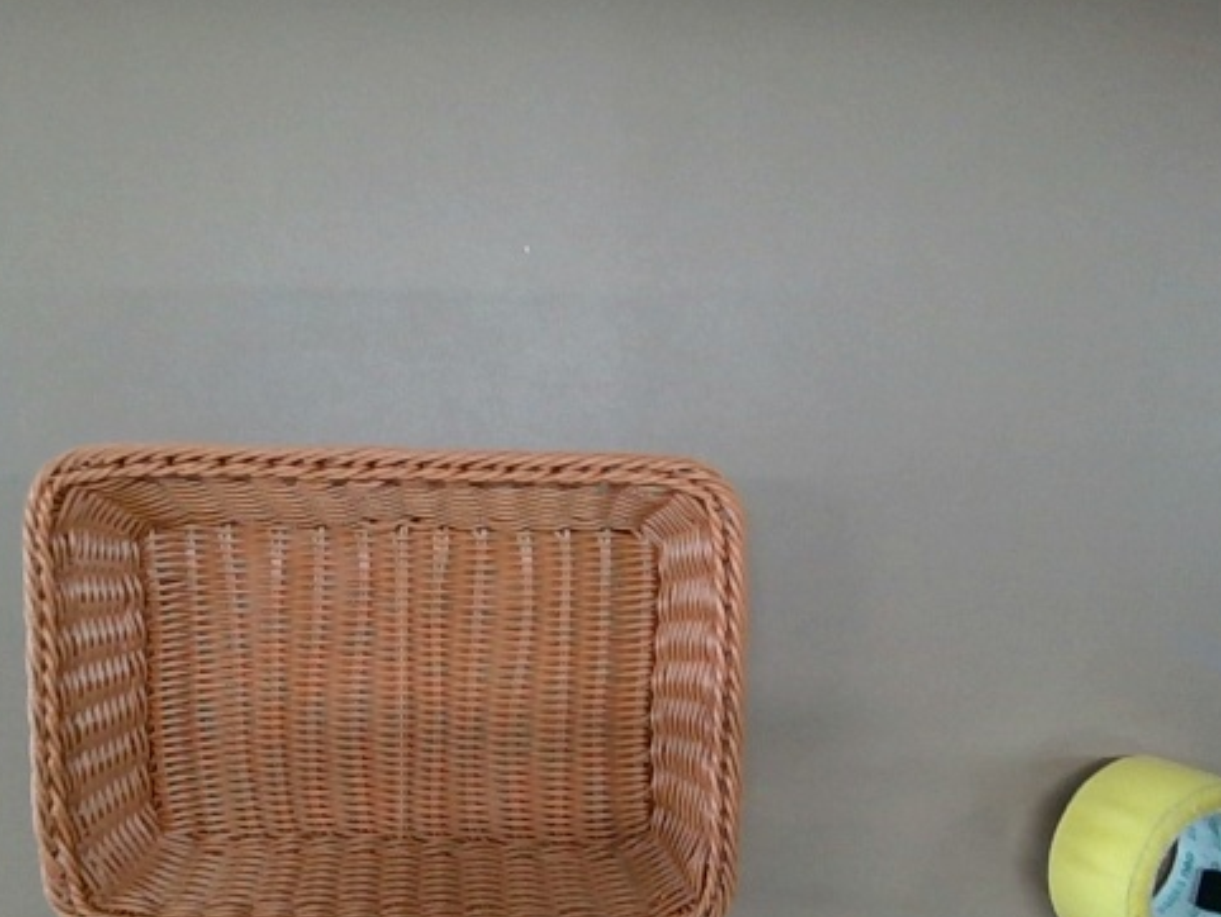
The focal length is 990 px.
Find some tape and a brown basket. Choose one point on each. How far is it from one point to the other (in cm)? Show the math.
Tape: pixel (1151, 819), depth ≈ 48.3 cm
Brown basket: pixel (363, 697), depth ≈ 52.7 cm
Gap across the image ≈ 40.2 cm
Depth gap = 52.7 - 48.3 = 4.4 cm
Distance = √(gap across the image² + depth gap²) = √(40.2² + 4.4²) = 40.4 cm
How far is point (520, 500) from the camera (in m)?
0.487
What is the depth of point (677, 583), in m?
0.507
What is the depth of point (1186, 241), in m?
0.514
